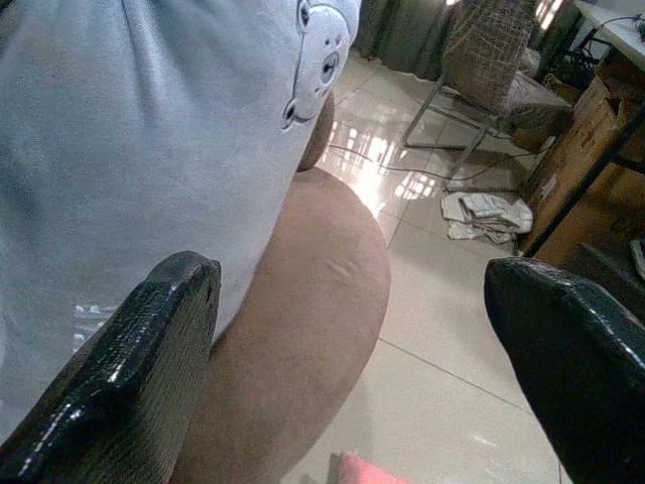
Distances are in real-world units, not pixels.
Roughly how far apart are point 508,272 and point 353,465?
743 millimetres

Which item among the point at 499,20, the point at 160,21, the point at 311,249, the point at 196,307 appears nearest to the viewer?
the point at 196,307

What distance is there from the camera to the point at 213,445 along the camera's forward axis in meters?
0.44

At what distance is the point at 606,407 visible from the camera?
65 millimetres

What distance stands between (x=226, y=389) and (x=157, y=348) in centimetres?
44.3

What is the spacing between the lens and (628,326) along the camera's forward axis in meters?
0.07

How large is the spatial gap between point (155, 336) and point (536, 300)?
72mm

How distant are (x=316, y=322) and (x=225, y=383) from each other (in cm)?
14.5

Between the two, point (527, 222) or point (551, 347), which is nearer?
point (551, 347)

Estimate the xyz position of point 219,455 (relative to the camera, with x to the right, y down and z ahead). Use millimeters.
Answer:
(-110, 230, 437)

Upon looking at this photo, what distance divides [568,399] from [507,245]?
57.63 inches

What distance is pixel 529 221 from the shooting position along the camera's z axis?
1369 mm

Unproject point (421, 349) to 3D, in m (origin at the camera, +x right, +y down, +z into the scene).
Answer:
(0.244, 0.271, 1.011)

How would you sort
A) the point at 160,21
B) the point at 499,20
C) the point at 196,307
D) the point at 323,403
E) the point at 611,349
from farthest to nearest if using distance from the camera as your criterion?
the point at 499,20 > the point at 323,403 > the point at 160,21 > the point at 196,307 > the point at 611,349

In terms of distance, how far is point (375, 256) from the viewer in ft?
2.30

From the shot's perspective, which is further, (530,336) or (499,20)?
(499,20)

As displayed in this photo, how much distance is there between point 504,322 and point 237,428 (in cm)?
42.4

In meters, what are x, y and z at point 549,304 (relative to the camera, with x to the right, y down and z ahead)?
(0.044, 0.012, 0.079)

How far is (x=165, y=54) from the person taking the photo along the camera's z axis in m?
0.20

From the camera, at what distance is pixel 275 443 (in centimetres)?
45.7

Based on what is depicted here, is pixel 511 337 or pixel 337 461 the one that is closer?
pixel 511 337

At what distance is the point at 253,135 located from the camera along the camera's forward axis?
0.25m

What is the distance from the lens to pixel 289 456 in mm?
459
